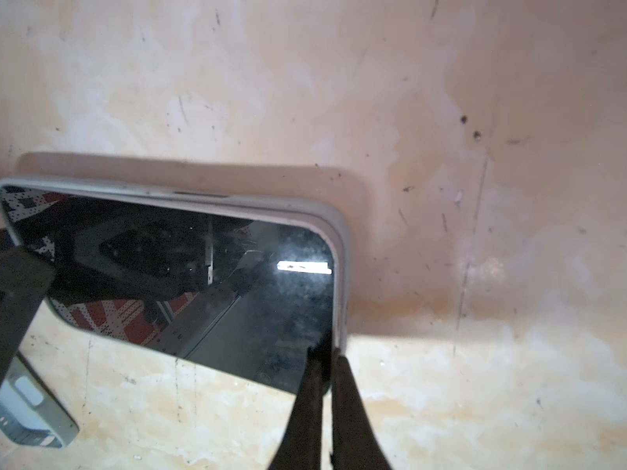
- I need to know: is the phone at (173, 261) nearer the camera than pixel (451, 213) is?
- no
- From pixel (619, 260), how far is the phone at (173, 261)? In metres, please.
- 0.146 m or so.
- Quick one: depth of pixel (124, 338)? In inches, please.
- Roughly 5.1 in from the viewpoint.
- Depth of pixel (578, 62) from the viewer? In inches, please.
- I'd say 2.3 in.
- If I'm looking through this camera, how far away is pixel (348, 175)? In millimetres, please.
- 83 mm, roughly.
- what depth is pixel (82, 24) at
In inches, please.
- It's roughly 3.4 in from the lens.
